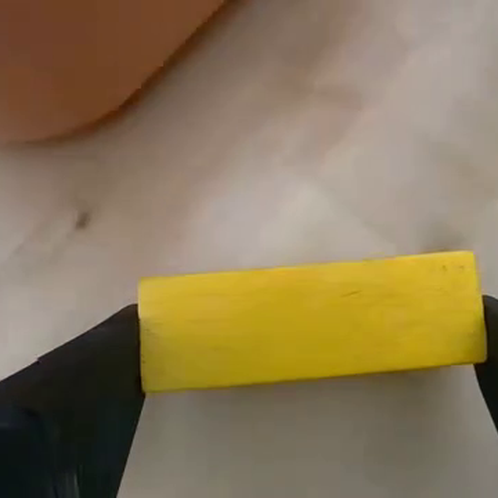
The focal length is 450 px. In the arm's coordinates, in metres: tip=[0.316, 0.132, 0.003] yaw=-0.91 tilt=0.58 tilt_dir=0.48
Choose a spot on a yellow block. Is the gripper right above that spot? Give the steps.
Yellow block: at (310, 321)
Going straight down, the gripper lands at: (296, 331)
Error right in the picture ~ -0.001 m
Error up in the picture ~ 0.001 m
Picture right, in the arm's axes = (cos(yaw), sin(yaw)) = (cos(-0.91), sin(-0.91)) = (0.614, -0.790)
Picture up, in the arm's axes = (-sin(yaw), cos(yaw)) = (0.790, 0.614)
Move = error right * picture right + error up * picture up = -0.001 * (0.614, -0.790) + 0.001 * (0.790, 0.614) = (0.000, 0.001) m
Target = tip + move = (0.316, 0.132) + (0.000, 0.001) = (0.316, 0.133) m
Distance to move = sqrt(0.000**2 + 0.001**2) = 0.001 m
Lined up (within 0.02 m)? 0.001 < 0.02, so yes
